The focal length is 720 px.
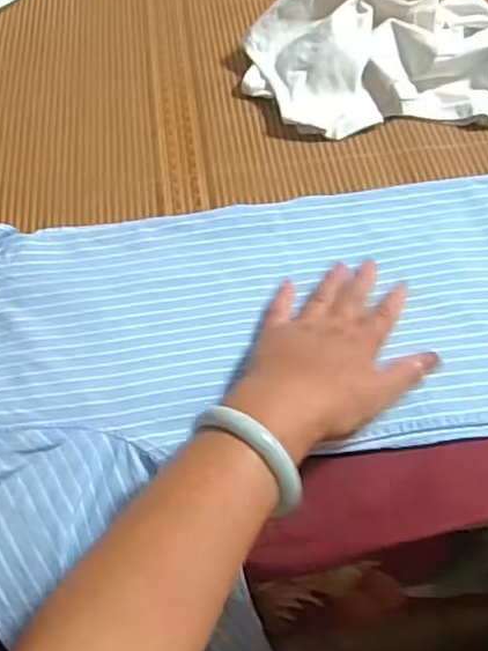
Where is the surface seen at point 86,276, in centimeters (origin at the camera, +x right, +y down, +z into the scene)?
(-12.6, -4.0, 56.7)

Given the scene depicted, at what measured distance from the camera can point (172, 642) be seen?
0.34 meters

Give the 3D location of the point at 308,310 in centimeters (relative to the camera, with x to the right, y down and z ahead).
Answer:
(4.7, -1.3, 53.9)

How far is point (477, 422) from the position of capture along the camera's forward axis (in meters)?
0.50

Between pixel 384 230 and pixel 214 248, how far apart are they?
0.14 meters

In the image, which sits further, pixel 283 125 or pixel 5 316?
pixel 283 125

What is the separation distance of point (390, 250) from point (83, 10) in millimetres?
476

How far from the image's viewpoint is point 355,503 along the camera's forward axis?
49.8 centimetres

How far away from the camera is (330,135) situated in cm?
65.8

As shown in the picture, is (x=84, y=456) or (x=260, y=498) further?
(x=84, y=456)

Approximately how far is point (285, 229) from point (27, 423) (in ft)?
0.83

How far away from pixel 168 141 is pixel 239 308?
0.21 meters

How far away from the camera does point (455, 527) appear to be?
1.570ft

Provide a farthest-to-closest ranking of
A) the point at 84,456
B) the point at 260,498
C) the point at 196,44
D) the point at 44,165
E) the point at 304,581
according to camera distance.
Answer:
the point at 196,44
the point at 44,165
the point at 304,581
the point at 84,456
the point at 260,498

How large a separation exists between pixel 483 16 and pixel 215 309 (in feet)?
1.36

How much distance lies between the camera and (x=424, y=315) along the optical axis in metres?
0.54

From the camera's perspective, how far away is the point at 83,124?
0.69 meters

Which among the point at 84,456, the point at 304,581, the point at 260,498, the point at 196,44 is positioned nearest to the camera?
the point at 260,498

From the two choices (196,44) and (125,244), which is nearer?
(125,244)

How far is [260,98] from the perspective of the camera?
0.69m

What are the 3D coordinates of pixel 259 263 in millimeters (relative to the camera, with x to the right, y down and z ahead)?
(12, -52, 576)

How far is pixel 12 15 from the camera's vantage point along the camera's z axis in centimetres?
78.2

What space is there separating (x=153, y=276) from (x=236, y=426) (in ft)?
0.64
